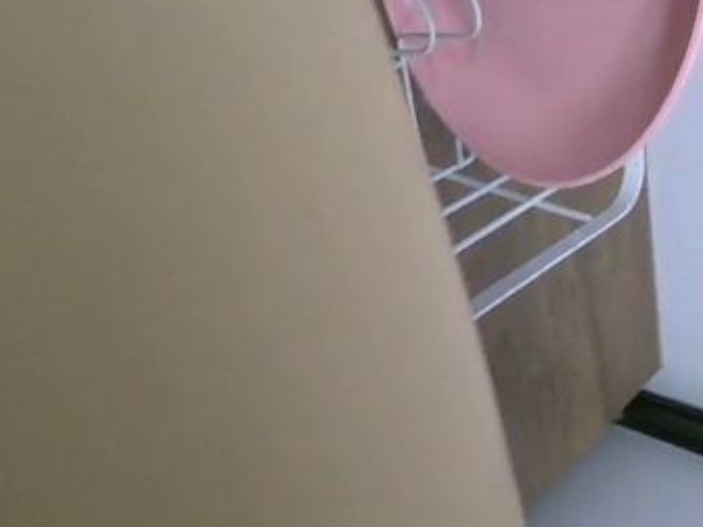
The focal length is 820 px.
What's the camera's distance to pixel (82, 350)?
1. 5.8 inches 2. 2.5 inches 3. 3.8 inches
2

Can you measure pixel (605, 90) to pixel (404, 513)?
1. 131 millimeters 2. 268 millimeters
2

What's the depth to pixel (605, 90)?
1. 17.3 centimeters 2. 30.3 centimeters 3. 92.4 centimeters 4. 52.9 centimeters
2

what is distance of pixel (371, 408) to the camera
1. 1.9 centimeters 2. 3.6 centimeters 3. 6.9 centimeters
3

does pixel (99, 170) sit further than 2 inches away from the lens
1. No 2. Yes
2

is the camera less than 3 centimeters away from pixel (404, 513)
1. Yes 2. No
2

